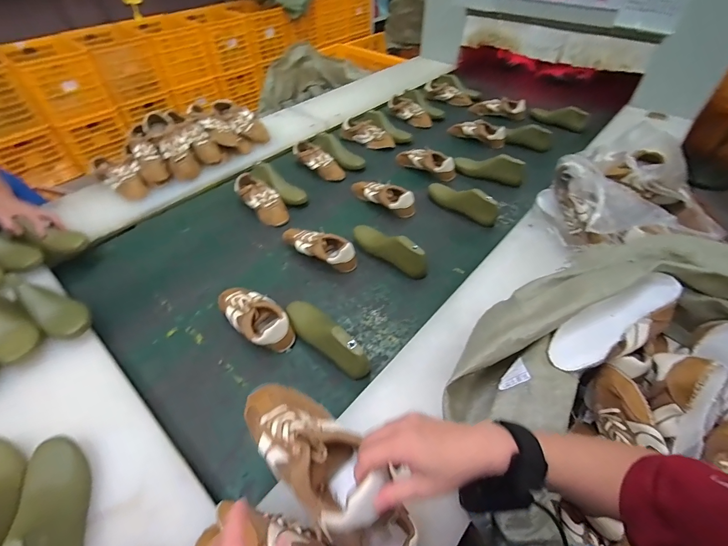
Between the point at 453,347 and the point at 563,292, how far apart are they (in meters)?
0.234

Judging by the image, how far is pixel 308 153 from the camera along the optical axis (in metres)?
1.212

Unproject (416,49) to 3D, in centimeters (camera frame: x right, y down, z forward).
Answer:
(34.5, -147.7, 229.2)

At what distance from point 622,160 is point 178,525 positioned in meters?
1.089

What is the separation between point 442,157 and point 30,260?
3.977ft

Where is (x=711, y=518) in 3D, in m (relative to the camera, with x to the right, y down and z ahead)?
(0.247, 0.174, 0.246)

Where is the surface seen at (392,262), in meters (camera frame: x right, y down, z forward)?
(0.074, -0.026, 0.889)

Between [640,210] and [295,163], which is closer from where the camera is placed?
[640,210]

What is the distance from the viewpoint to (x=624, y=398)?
0.533 metres

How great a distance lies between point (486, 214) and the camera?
101.3cm

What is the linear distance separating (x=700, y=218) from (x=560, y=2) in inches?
53.28

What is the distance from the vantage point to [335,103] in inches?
60.01

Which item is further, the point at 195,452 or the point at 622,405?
the point at 195,452

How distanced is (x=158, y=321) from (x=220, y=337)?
0.570 feet

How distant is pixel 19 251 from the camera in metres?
0.853

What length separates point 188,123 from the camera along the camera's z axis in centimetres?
113.4

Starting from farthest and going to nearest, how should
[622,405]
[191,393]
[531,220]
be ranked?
[531,220] > [191,393] > [622,405]

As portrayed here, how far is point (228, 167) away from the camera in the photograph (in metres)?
1.181

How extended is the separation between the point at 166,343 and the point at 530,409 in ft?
2.377

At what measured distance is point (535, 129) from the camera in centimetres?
128.3

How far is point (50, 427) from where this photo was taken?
593mm

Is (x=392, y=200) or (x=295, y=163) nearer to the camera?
(x=392, y=200)

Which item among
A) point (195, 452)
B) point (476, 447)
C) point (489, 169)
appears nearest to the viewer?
point (476, 447)
